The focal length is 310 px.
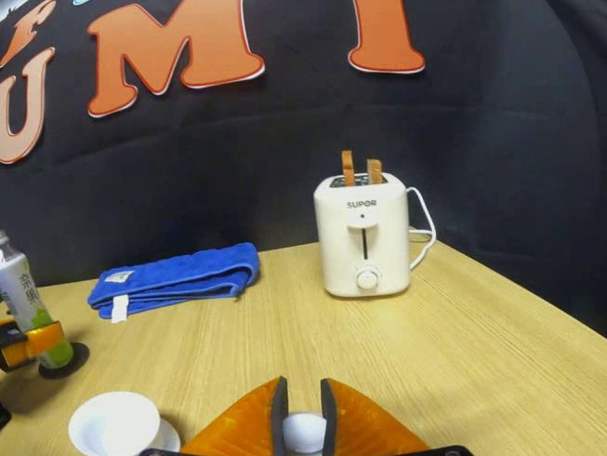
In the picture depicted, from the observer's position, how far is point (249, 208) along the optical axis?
59.3cm

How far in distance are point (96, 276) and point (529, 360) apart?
2.722 feet

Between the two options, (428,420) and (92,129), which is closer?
(428,420)

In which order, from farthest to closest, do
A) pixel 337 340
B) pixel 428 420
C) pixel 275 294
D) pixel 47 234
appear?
pixel 47 234 → pixel 275 294 → pixel 337 340 → pixel 428 420

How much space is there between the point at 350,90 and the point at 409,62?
14.8 cm

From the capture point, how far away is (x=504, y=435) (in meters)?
0.126

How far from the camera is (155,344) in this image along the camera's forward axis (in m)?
0.329

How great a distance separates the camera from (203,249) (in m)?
0.613

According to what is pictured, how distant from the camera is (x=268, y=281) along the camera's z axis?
0.499 m

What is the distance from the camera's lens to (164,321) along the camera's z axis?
0.394 meters

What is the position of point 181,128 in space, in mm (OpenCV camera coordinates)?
(-232, -221, 514)

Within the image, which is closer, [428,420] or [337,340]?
[428,420]

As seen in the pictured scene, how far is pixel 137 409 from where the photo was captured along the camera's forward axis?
0.149 meters

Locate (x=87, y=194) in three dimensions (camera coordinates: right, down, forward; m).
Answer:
(-0.469, -0.095, 0.526)

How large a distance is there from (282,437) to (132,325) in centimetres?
41.0

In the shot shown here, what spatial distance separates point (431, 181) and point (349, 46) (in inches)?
14.28

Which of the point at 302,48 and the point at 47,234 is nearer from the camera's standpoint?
the point at 302,48

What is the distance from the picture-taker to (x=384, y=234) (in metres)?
0.357

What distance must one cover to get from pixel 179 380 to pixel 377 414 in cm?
24.5

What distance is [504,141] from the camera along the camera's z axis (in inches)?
19.88

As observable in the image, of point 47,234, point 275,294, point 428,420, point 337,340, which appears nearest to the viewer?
point 428,420

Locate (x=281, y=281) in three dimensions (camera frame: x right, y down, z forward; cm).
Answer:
(-3.7, 10.1, 49.2)

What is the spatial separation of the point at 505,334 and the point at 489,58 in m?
0.625
